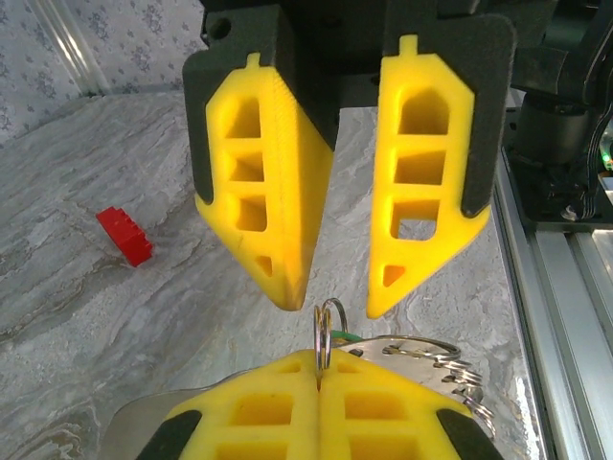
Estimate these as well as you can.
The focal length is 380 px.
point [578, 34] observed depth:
26.0 centimeters
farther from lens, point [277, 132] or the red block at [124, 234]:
the red block at [124, 234]
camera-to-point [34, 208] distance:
45.1 centimeters
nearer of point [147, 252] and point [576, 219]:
point [576, 219]
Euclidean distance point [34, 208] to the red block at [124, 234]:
20.1 centimeters
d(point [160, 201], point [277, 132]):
36.8 centimeters
